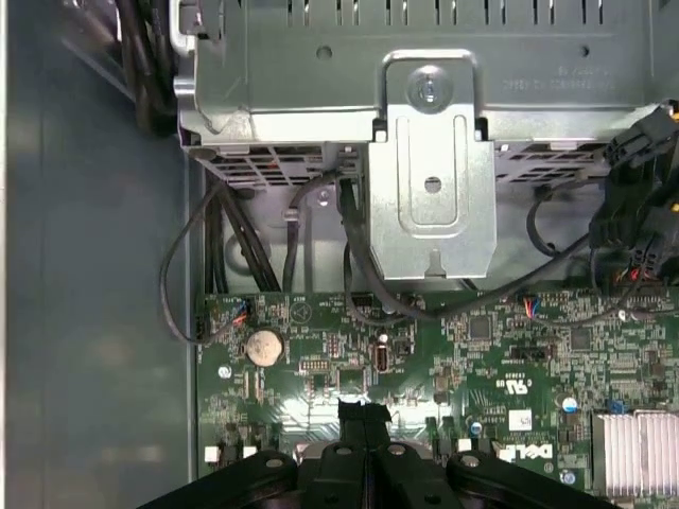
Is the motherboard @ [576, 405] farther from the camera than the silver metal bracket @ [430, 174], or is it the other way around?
The motherboard is the more distant one.
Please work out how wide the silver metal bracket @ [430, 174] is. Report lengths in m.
Probably around 0.048 meters.
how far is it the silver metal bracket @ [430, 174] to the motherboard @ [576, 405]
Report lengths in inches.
~6.9 inches
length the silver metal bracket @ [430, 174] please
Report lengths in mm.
I'd say 88 millimeters.
